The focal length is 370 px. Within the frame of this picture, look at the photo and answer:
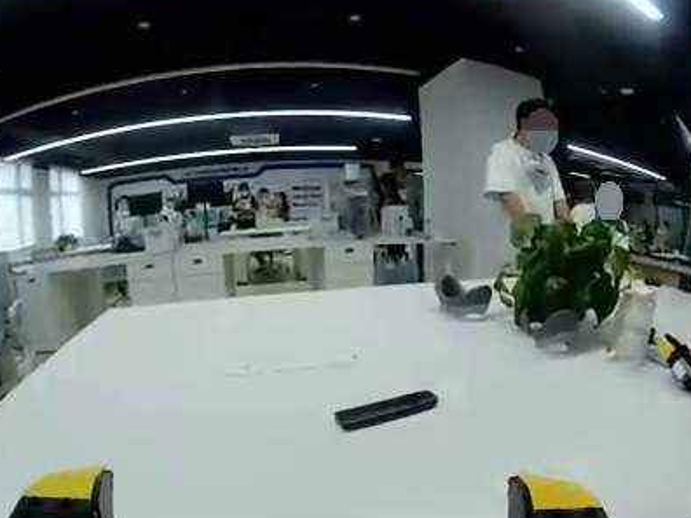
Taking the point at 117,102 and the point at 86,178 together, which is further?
the point at 86,178

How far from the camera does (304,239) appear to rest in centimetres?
308.5

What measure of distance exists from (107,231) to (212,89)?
2.40 meters

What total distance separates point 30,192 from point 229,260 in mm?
3194

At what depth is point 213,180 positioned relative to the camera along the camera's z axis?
4.54 m

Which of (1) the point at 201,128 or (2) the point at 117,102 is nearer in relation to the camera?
(2) the point at 117,102

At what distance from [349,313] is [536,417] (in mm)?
613

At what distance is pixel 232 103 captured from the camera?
12.634 feet

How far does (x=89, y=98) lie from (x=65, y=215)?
1.75 metres

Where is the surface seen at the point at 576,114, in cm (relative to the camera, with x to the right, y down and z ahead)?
(263.1, -168.2, 335.6)

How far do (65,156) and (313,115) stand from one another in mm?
3385

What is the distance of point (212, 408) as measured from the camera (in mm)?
482

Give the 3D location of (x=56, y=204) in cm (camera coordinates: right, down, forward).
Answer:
(-377.0, -82.1, 374.8)

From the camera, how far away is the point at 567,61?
2.35 m

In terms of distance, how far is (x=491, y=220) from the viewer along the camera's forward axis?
2595mm

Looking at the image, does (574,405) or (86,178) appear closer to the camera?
(574,405)

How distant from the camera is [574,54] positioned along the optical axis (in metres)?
2.21

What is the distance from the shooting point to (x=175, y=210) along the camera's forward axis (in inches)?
171.08

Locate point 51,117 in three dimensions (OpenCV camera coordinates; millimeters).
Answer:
(-3284, -1736, 2997)

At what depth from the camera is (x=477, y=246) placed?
9.079 ft

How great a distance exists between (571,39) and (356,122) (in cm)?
309.0

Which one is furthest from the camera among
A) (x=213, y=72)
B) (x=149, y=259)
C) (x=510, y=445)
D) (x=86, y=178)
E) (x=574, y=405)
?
(x=86, y=178)

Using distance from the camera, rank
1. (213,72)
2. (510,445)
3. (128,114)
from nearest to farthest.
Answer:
(510,445)
(213,72)
(128,114)
